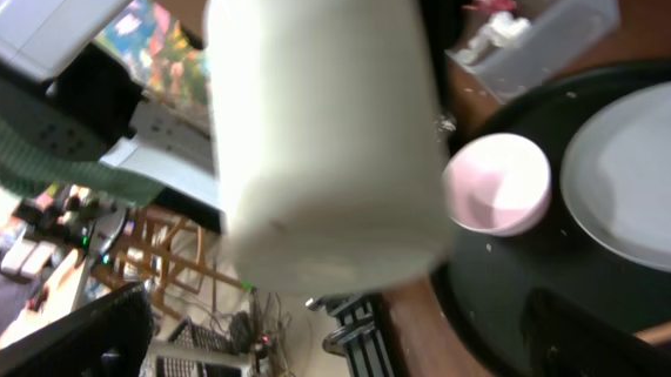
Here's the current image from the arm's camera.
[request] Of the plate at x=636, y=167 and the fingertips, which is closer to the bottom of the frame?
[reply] the fingertips
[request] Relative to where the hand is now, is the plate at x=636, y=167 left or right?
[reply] right
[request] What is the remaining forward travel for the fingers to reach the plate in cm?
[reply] 26.8
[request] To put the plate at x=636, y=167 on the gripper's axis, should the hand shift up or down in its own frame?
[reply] down
